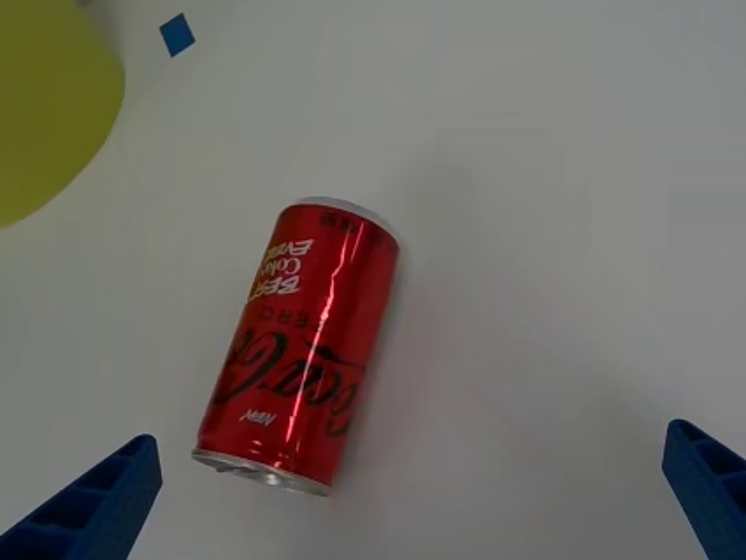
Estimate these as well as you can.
How long does the small red aluminium soda can at column 288, row 390 measure from end to end? 0.11 m or so.
Am I right that the small red aluminium soda can at column 288, row 390 is wider than 0.02 m? Write 1 for yes and 0 for no. 1
depth of the small red aluminium soda can at column 288, row 390 It's roughly 0.23 m from the lens.
